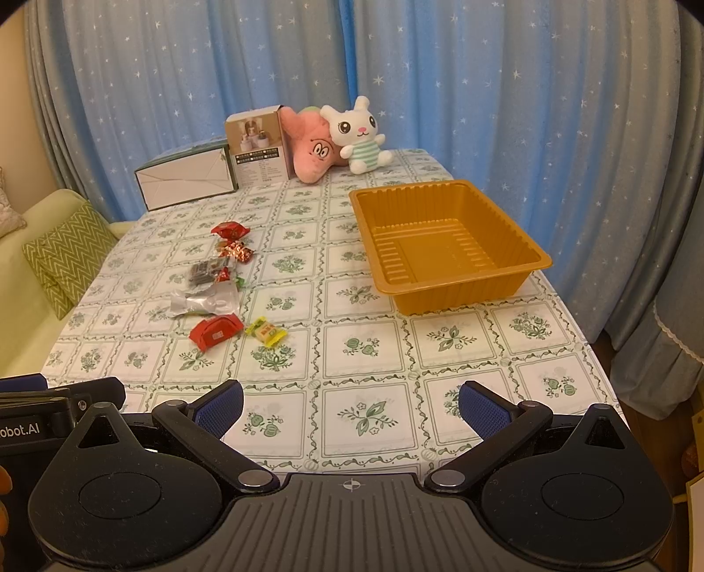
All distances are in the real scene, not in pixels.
Distance of the spot at (383, 170) relative to the spot at (156, 423)? 798 millimetres.
Camera distance of the spot at (383, 170)? 770 millimetres.
In this picture, how far from the camera is the spot at (596, 183)? 856 millimetres.
depth check: the spot at (376, 150) beyond the spot at (82, 259)? Nope.
